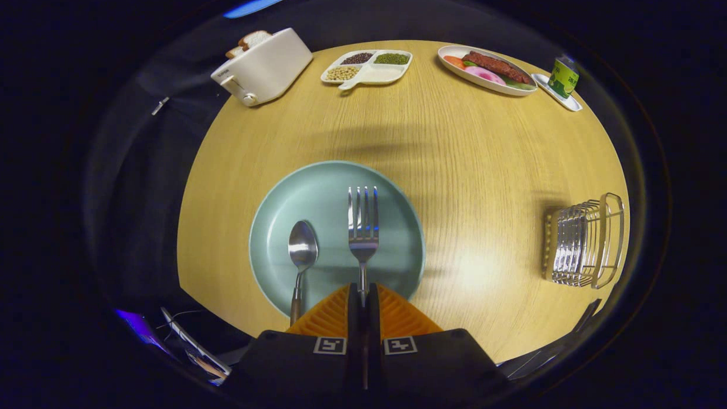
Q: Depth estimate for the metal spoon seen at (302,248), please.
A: Around 8.4 inches.
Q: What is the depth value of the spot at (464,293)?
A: The camera is 6.6 inches from the spot at (464,293).
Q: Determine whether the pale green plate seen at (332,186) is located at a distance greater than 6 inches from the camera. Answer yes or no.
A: Yes.
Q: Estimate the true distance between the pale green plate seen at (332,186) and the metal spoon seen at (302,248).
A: About 3.6 inches.
